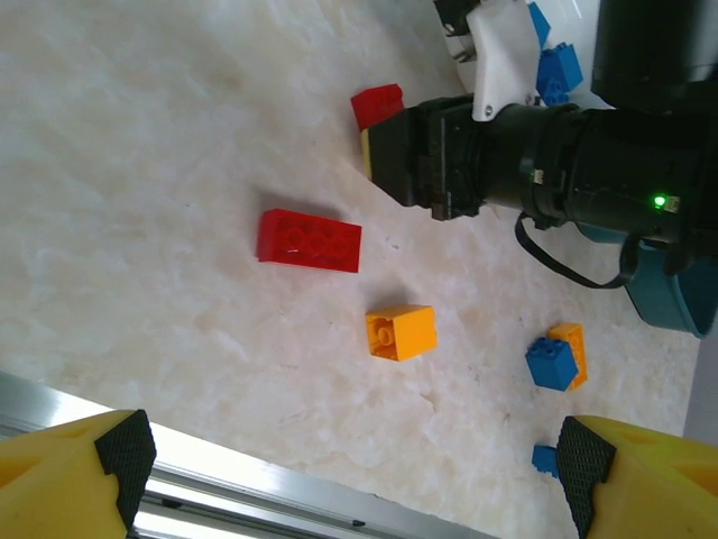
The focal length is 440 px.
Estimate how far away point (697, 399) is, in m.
0.774
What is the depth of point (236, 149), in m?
0.268
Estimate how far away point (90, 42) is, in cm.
22.2
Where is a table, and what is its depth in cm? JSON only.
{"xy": [135, 168], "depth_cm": 23.5}
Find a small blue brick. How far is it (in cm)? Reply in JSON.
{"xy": [545, 457], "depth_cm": 44.0}
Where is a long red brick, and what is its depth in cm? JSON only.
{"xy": [309, 239], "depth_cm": 27.0}
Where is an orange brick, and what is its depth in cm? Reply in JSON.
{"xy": [401, 332], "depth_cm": 30.4}
